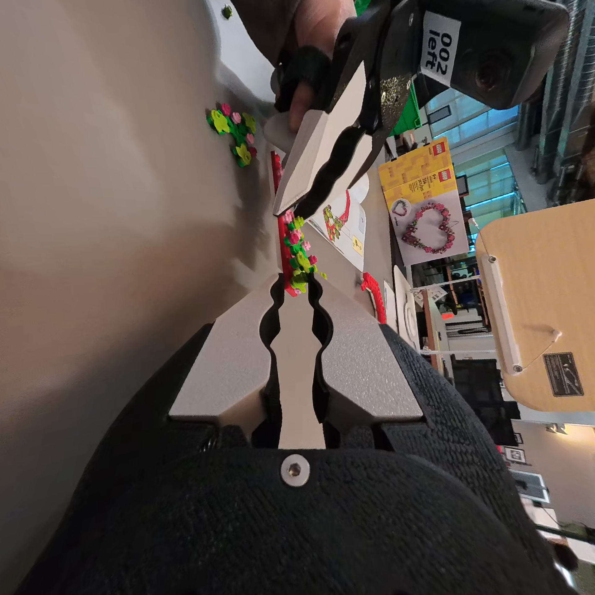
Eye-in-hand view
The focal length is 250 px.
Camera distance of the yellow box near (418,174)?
54 cm
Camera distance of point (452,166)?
51 cm
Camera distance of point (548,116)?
488 cm
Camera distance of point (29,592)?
4 cm
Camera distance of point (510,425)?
255 cm
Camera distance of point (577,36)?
385 cm
